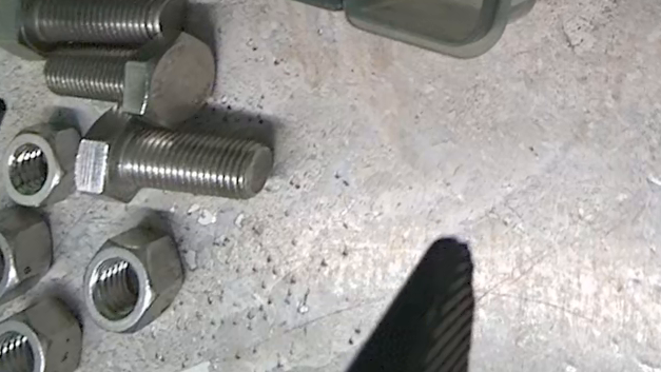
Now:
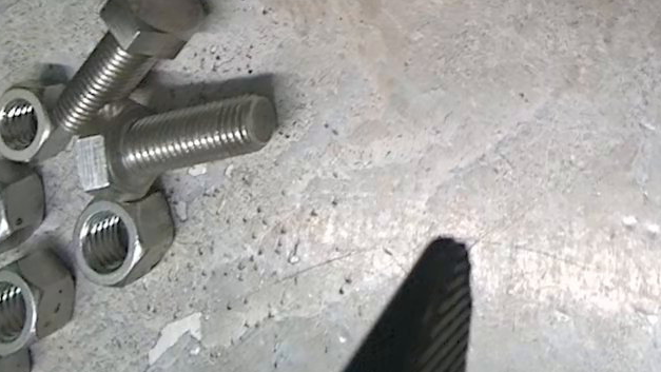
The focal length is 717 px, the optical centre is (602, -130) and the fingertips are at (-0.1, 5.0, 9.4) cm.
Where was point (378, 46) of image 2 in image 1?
[390, 99]
